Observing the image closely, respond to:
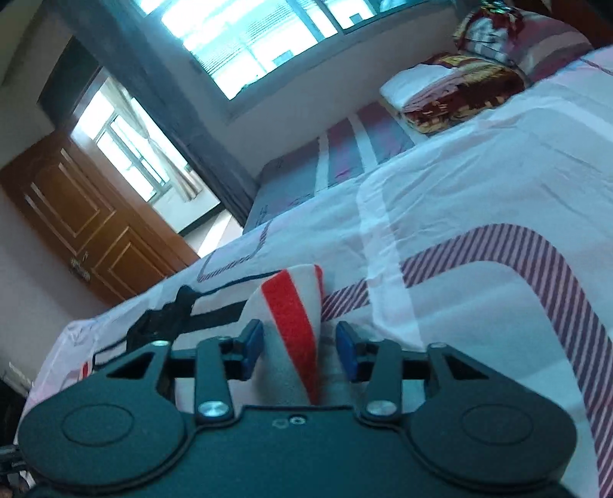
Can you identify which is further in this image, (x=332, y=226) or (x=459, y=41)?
(x=459, y=41)

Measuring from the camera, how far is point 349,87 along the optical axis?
135.4cm

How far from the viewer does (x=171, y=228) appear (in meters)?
2.26

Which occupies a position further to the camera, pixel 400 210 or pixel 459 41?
pixel 459 41

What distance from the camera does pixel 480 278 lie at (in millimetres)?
123

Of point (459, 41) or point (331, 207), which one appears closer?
point (331, 207)

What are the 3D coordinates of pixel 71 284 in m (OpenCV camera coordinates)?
(-1.542, 0.172, 1.441)

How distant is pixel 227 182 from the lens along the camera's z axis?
161.2 centimetres

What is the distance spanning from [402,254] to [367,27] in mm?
1621

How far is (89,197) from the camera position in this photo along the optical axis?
1.63 m

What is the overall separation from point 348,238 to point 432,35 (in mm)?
1648

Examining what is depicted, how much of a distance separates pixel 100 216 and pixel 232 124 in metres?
1.17

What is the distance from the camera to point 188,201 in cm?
345.3

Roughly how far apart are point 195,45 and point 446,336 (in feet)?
6.25

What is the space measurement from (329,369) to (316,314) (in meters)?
0.03

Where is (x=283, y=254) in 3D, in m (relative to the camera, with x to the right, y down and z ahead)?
(-0.016, -0.004, 0.250)

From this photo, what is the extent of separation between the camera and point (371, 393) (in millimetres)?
63

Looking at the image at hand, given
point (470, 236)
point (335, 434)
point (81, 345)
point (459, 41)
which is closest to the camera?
point (335, 434)

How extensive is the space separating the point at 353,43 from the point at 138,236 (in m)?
1.96

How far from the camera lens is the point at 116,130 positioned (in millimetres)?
2889

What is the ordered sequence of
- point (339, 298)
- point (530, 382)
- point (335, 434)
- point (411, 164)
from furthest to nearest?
point (411, 164) → point (339, 298) → point (530, 382) → point (335, 434)

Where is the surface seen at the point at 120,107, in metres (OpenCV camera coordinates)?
(-2.235, -1.877, 2.633)

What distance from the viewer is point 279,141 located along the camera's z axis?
1569 millimetres
